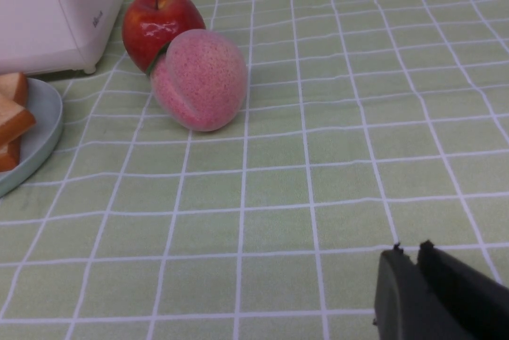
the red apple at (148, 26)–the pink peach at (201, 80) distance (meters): 0.106
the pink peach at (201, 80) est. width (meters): 0.073
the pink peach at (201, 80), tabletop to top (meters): 0.074
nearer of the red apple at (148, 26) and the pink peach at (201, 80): pink peach
